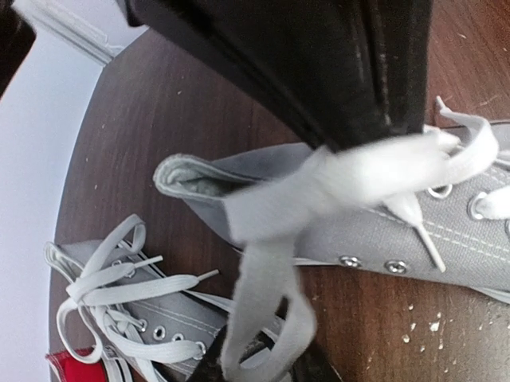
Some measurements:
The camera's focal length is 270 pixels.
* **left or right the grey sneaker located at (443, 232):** right
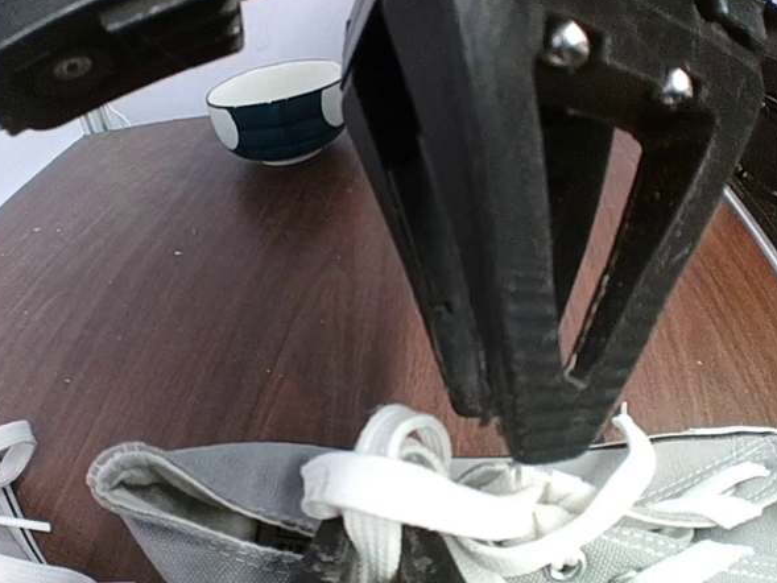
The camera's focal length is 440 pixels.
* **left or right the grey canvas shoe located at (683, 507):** right
